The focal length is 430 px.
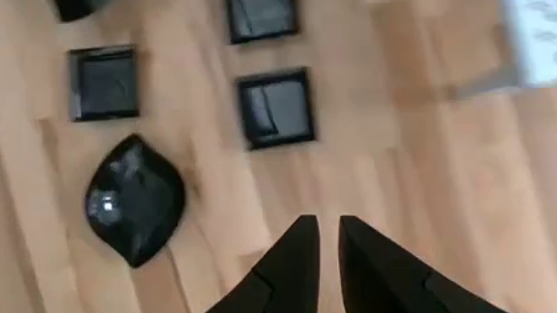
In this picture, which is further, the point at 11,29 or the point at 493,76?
the point at 11,29

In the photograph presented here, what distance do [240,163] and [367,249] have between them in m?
0.29

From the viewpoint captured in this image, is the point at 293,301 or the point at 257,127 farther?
the point at 257,127

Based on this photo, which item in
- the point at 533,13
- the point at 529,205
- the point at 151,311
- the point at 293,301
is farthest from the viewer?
the point at 151,311

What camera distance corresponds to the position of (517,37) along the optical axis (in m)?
0.22

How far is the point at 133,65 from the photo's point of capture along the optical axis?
0.38 metres

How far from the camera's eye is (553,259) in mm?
343

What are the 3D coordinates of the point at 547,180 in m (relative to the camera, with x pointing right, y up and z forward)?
(0.218, -0.019, 0.342)

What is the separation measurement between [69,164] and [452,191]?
33.2 cm

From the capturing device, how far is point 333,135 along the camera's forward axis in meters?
0.36

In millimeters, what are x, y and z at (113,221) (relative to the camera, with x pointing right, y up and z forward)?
(-137, -54, 365)

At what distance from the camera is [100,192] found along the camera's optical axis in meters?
0.37

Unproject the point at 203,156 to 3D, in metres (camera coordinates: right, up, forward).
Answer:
(-0.064, 0.000, 0.377)

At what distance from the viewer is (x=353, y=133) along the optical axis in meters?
0.36

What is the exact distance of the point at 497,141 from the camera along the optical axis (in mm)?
347

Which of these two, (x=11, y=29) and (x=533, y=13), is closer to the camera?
(x=533, y=13)

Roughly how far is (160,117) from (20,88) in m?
0.13

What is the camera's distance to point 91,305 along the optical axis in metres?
0.39

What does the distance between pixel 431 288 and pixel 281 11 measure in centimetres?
32.9

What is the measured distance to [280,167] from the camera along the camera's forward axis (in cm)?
36.8

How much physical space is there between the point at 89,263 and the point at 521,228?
371mm

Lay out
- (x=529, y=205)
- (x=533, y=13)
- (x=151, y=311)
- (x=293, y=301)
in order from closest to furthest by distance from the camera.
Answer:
(x=293, y=301) → (x=533, y=13) → (x=529, y=205) → (x=151, y=311)

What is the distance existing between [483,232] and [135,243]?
287 millimetres
